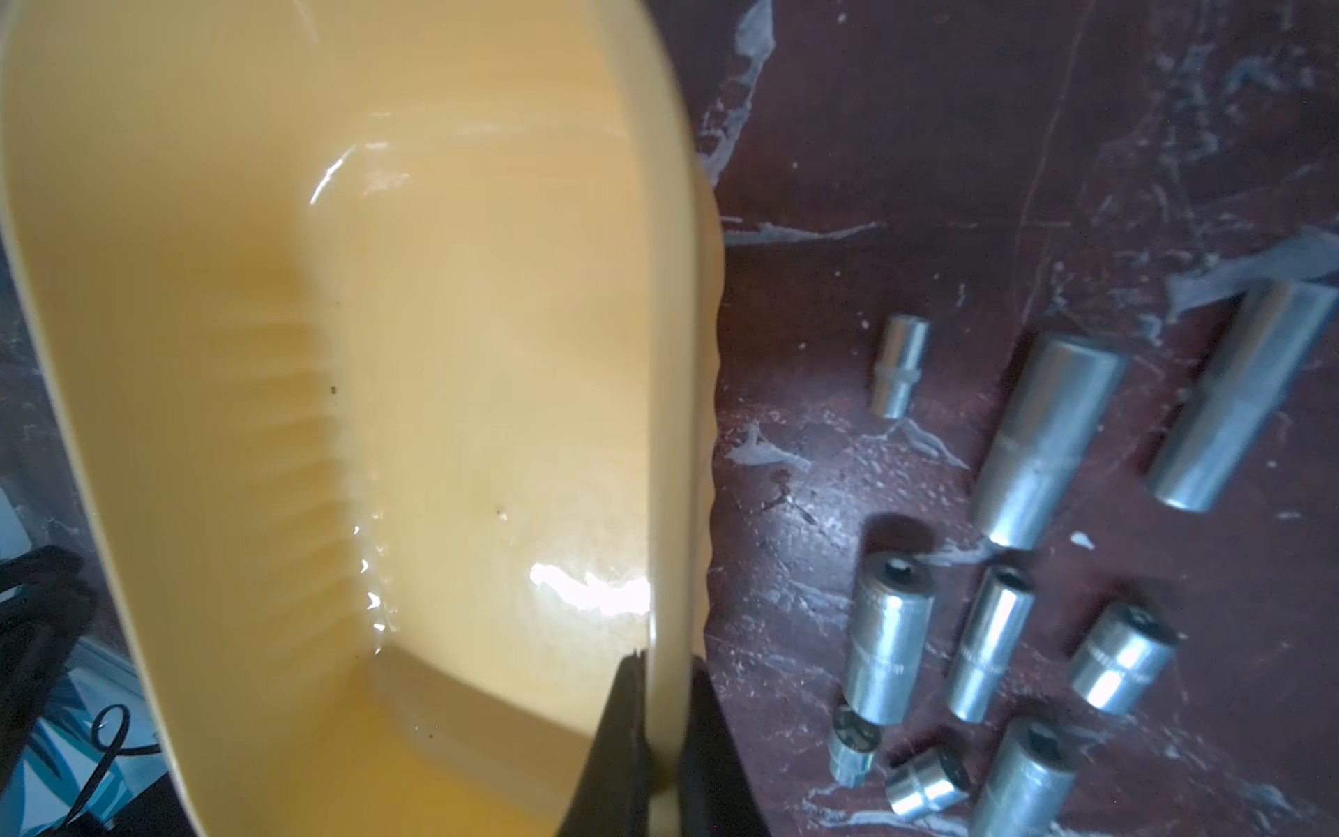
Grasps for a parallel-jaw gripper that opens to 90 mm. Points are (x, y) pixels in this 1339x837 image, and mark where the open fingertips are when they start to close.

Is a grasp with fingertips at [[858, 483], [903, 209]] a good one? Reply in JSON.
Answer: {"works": true}

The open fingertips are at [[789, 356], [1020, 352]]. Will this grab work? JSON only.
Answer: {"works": false, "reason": "blocked"}

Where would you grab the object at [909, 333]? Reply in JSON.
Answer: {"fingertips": [[832, 353], [962, 369]]}

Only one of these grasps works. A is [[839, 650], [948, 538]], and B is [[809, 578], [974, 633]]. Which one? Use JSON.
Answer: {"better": "B", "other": "finger_hits_object"}

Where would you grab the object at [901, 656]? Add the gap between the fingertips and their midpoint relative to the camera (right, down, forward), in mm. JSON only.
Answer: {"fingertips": [[816, 608], [957, 643]], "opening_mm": 41, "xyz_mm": [72, 63, 150]}

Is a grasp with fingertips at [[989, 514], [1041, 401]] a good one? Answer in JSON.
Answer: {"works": false, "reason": "finger_hits_object"}

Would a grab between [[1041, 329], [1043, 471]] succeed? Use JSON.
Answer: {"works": false, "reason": "finger_hits_object"}

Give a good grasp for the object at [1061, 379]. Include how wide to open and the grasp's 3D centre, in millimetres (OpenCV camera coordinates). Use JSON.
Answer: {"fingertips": [[944, 413], [1120, 455]], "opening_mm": 39, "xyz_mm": [94, 5, 119]}

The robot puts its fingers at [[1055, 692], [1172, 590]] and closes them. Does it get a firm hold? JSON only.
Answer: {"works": true}

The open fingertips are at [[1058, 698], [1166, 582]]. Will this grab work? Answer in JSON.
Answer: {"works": true}

